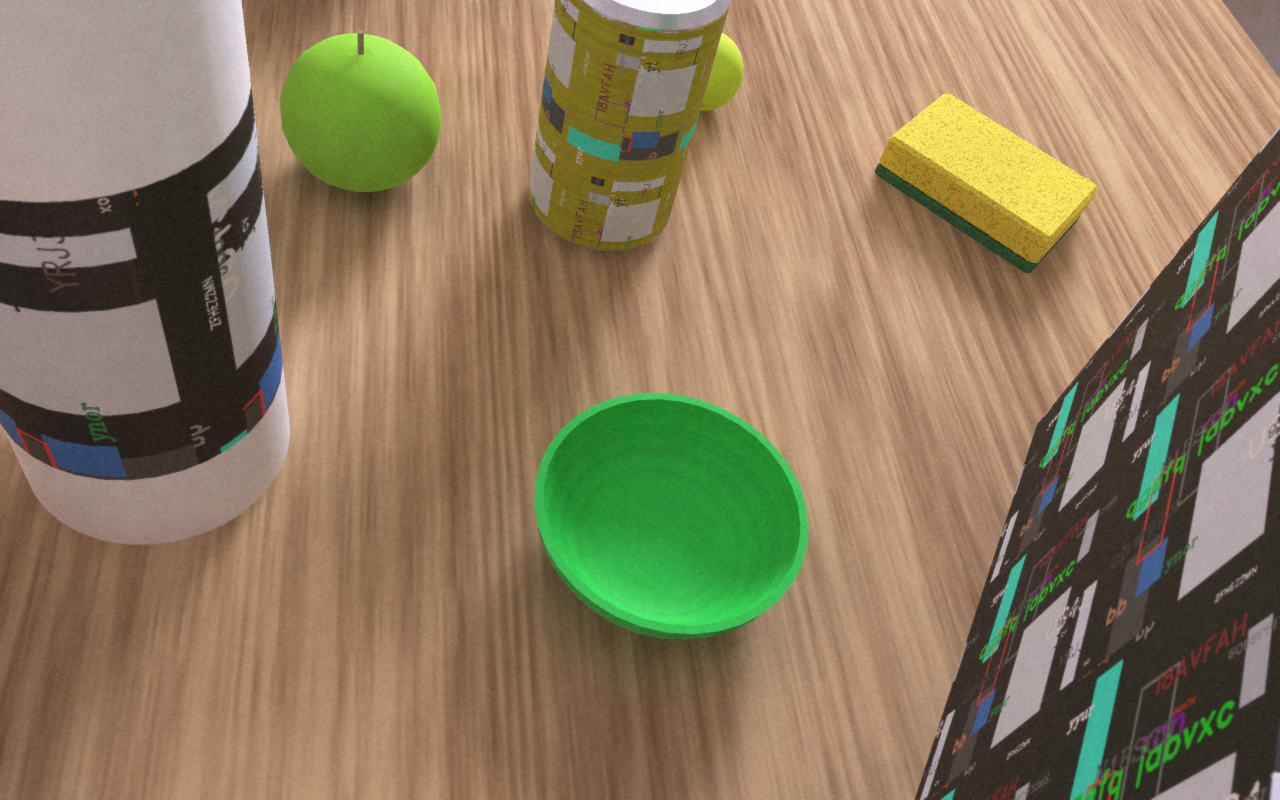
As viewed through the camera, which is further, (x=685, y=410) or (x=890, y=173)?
(x=890, y=173)

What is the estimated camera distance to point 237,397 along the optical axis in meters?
0.332

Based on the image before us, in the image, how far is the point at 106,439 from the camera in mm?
315

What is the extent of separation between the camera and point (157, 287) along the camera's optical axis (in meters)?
0.276

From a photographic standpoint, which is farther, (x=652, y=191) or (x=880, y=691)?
(x=652, y=191)

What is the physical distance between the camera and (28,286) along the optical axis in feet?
0.863

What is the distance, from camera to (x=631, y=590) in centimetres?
38.2

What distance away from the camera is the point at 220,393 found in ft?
1.061

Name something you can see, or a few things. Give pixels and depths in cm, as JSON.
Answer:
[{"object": "bowl", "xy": [670, 515], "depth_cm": 40.4}]

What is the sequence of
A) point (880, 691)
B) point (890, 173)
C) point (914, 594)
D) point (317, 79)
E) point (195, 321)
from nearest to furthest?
point (195, 321)
point (880, 691)
point (914, 594)
point (317, 79)
point (890, 173)

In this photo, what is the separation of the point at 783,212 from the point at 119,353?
0.325 m

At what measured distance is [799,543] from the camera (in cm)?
37.5

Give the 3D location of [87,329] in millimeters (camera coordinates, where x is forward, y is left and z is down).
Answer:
(277, 141, -18)

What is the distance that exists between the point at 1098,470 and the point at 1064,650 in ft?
0.254

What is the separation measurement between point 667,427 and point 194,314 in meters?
0.179

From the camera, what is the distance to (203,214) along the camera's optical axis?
0.272 meters

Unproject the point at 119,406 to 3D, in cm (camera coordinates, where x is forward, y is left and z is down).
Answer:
(30.4, 14.6, 0.2)

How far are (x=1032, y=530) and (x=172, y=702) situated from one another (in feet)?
0.960
